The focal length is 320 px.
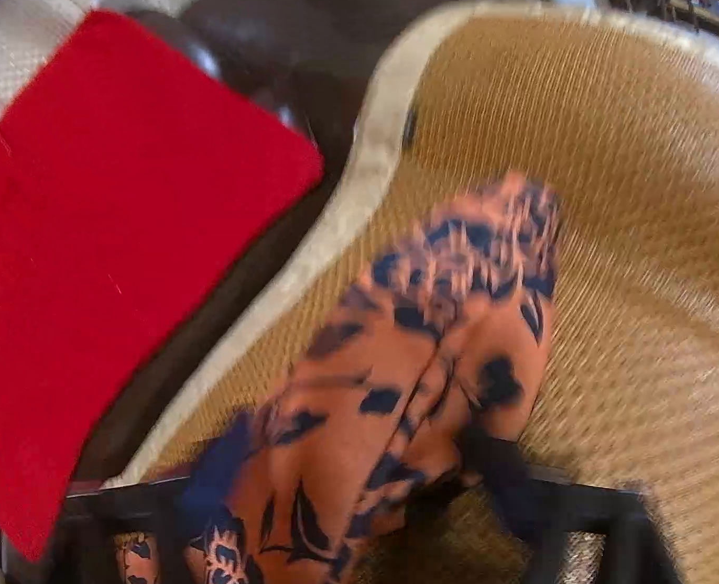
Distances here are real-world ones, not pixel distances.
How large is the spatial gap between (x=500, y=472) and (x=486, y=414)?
2.4 cm

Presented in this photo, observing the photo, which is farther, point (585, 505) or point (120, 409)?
point (120, 409)

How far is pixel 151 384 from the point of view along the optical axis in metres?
0.265

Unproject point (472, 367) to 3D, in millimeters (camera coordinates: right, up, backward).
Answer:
(37, -24, -100)

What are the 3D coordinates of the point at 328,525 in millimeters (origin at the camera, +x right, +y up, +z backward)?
(-8, -63, -71)

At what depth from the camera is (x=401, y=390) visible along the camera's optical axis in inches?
3.61

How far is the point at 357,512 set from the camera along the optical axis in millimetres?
73

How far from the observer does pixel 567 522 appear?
47 millimetres

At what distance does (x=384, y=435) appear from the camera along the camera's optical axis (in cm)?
8.4

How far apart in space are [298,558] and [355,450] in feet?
0.124

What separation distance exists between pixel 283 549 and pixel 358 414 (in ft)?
0.158

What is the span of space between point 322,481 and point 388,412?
27 millimetres

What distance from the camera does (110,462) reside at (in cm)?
24.7

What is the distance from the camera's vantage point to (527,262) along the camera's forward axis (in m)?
0.112

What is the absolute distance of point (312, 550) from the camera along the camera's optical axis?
0.221 ft

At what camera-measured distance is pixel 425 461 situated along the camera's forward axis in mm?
89

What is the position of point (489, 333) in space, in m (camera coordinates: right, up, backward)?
(0.044, -0.013, -0.103)

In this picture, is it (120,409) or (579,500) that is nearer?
(579,500)
